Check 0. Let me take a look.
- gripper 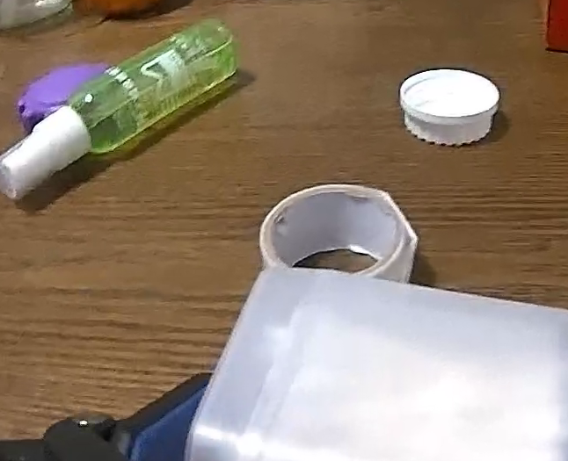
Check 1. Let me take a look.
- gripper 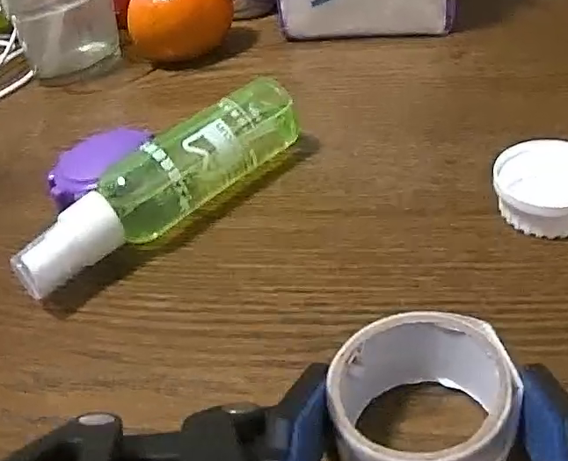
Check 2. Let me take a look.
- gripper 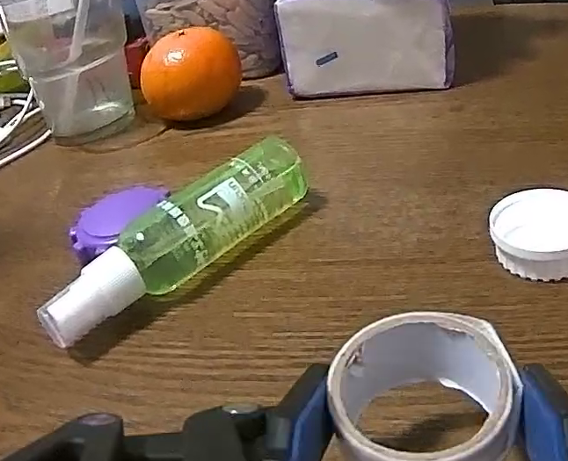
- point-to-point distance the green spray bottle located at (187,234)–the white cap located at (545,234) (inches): 5.3
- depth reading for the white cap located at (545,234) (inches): 8.7
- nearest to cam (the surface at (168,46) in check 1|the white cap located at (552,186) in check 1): white cap located at (552,186) in check 1
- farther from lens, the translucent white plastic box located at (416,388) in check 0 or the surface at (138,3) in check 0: surface at (138,3) in check 0
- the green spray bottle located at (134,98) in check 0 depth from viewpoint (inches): 10.9
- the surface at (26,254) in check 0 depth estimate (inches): 9.5
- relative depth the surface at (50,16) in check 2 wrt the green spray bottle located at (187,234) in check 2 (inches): 4.7
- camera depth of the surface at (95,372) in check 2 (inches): 9.3
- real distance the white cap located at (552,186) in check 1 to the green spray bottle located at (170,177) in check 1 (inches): 5.3
